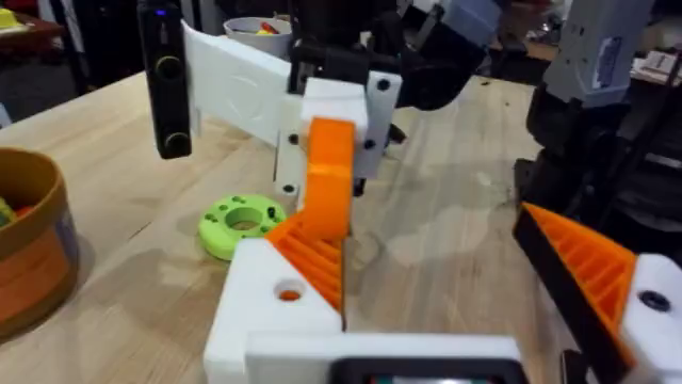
What's the camera's distance to the surface at (x=382, y=364)?
(A) 12.2cm (B) 7.9cm
(A)

camera to the surface at (x=303, y=61) distance pls
(A) 23.0cm (B) 38.2cm
(A)

Give the depth of the surface at (x=99, y=291) relative to the camera.
(A) 55.0cm (B) 20.9cm (C) 33.9cm
(C)

Please determine whether the surface at (x=616, y=85) is closer to the camera than the surface at (x=404, y=366).
(A) No (B) Yes
(A)

